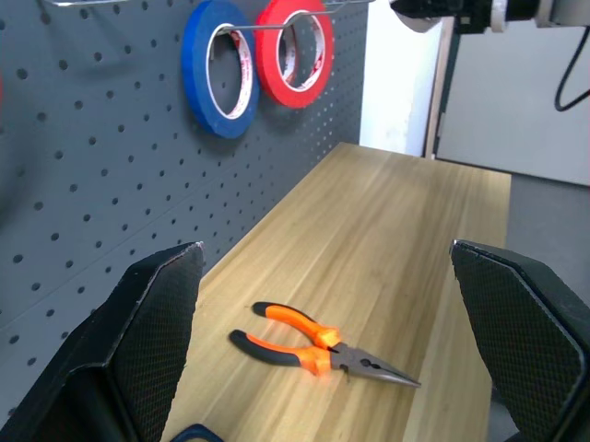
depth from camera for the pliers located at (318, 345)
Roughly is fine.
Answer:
Somewhere near 315 mm.
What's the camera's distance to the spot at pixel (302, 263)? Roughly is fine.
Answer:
I'd estimate 419 mm.
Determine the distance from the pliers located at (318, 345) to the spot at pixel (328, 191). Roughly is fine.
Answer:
277 mm
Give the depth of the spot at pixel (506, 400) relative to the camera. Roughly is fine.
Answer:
76 mm.
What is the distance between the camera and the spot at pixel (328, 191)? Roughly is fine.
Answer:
545 mm from the camera.
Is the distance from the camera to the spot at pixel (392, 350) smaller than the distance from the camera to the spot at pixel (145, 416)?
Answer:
no
